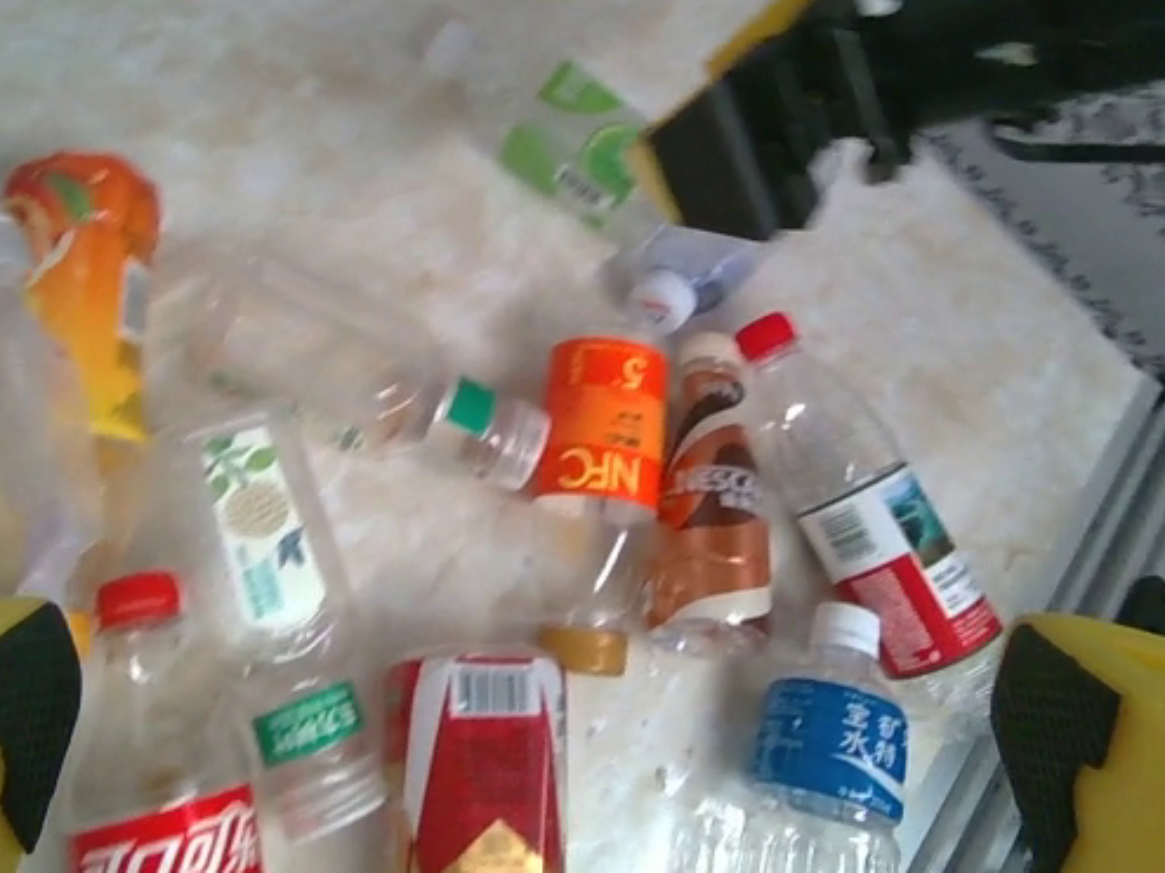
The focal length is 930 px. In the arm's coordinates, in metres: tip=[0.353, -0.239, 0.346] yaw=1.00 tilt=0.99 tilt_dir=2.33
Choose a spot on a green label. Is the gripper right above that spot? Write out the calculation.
Green label: pixel (324, 718)
Going straight down, the gripper lands at: (248, 766)
Gap right in the image ≈ 0.024 m
Gap up in the image ≈ 0.017 m
Image right, in the arm's axes = (cos(yaw), sin(yaw)) = (cos(1.00), sin(1.00)) = (0.540, 0.841)
Image up, in the arm's axes = (-sin(yaw), cos(yaw)) = (-0.841, 0.540)
Move = gap right · image right + gap up · image up = 0.024 · (0.540, 0.841) + 0.017 · (-0.841, 0.540) = (-0.001, 0.029) m
Target = tip + move = (0.353, -0.239) + (-0.001, 0.029) = (0.352, -0.210) m
Length of the move = √((-0.001)² + 0.029²) = 0.029 m
Lined up (within 0.02 m)? 0.029 ≥ 0.02, so no
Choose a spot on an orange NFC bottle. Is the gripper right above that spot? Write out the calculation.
Orange NFC bottle: pixel (597, 477)
Going straight down, the gripper lands at: (248, 766)
Gap right in the image ≈ 0.132 m
Gap up in the image ≈ 0.119 m
Image right, in the arm's axes = (cos(yaw), sin(yaw)) = (cos(1.00), sin(1.00)) = (0.540, 0.841)
Image up, in the arm's axes = (-sin(yaw), cos(yaw)) = (-0.841, 0.540)
Move = gap right · image right + gap up · image up = 0.132 · (0.540, 0.841) + 0.119 · (-0.841, 0.540) = (-0.029, 0.175) m
Target = tip + move = (0.353, -0.239) + (-0.029, 0.175) = (0.324, -0.064) m
Length of the move = √((-0.029)² + 0.175²) = 0.177 m
Lined up (within 0.02 m)? 0.177 ≥ 0.02, so no
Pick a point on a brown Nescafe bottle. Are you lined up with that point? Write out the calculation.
Brown Nescafe bottle: pixel (713, 567)
Going straight down, the gripper lands at: (248, 766)
Gap right in the image ≈ 0.186 m
Gap up in the image ≈ 0.084 m
Image right, in the arm's axes = (cos(yaw), sin(yaw)) = (cos(1.00), sin(1.00)) = (0.540, 0.841)
Image up, in the arm's axes = (-sin(yaw), cos(yaw)) = (-0.841, 0.540)
Move = gap right · image right + gap up · image up = 0.186 · (0.540, 0.841) + 0.084 · (-0.841, 0.540) = (0.030, 0.202) m
Target = tip + move = (0.353, -0.239) + (0.030, 0.202) = (0.383, -0.037) m
Length of the move = √(0.030² + 0.202²) = 0.204 m
Lined up (within 0.02 m)? 0.204 ≥ 0.02, so no
